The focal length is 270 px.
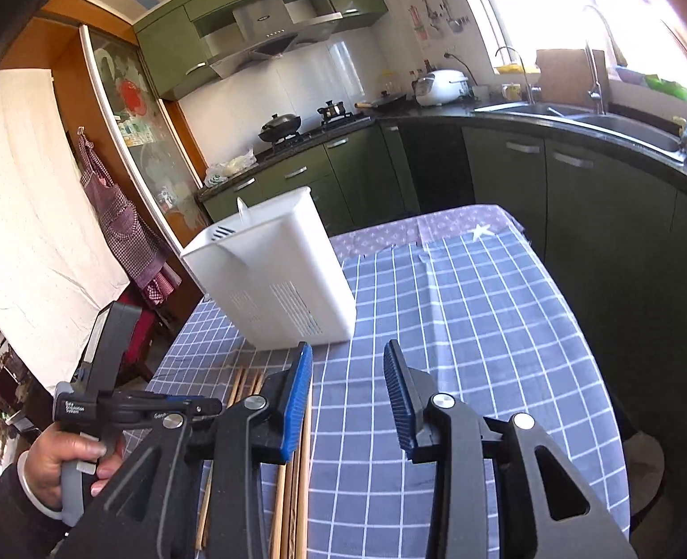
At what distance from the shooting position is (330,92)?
1.839 metres

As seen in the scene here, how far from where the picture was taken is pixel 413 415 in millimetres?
72

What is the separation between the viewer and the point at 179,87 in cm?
130.9

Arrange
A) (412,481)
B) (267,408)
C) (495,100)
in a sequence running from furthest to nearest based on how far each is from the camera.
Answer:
(495,100)
(412,481)
(267,408)

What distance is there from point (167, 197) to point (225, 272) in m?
1.361

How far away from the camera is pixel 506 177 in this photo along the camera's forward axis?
751 mm

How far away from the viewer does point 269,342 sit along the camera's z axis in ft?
1.030

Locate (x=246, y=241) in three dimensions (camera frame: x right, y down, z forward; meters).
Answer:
(-0.082, -0.032, 0.221)

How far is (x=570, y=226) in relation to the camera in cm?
55.5

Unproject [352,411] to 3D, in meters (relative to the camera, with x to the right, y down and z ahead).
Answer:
(0.008, 0.118, 0.225)

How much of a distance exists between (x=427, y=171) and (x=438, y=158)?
0.182 m

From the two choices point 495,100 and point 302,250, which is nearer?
point 302,250

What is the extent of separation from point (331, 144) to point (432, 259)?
151.7 cm

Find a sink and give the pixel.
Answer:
(614, 120)

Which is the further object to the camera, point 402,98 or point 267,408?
point 402,98

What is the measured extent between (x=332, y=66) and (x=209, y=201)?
144.9cm

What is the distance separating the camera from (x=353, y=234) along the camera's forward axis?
490 millimetres

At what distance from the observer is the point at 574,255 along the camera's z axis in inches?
22.71
